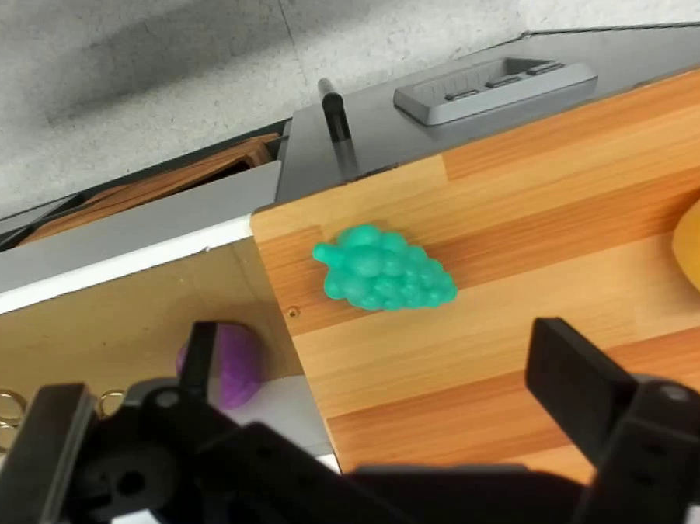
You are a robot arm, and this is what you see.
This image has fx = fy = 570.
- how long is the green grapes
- 0.06 m.
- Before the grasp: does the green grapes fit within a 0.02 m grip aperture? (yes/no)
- No.
